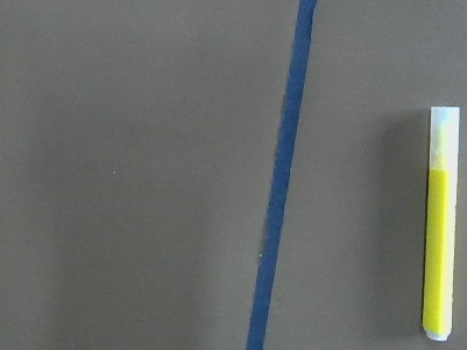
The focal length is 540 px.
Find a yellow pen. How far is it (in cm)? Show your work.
Pixel: (445, 118)
Edges: (436, 340), (445, 108)
Size in pixels = √((445 - 436)² + (340 - 108)²) = 232 px
Real size ≈ 13.4 cm
Distance from the camera = focal length · real size / size in pixels = 540 · 13.4 / 232 = 31.2 cm
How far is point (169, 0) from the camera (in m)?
0.315
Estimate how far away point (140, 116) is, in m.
0.318
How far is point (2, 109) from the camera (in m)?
0.319
